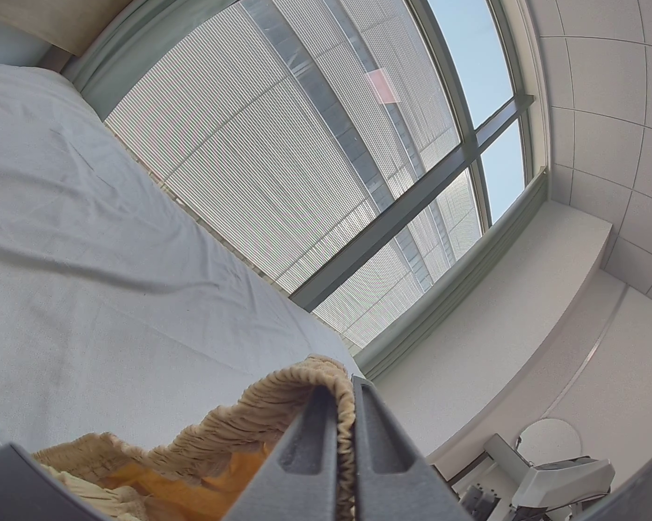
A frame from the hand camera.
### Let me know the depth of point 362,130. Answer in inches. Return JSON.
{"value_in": 47.3}

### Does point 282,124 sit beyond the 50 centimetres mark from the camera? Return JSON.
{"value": true}

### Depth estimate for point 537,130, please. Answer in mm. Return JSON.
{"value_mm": 1603}

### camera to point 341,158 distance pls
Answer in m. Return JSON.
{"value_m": 1.228}

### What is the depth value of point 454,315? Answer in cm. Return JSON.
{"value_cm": 195.5}

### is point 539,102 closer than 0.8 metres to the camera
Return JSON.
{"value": false}

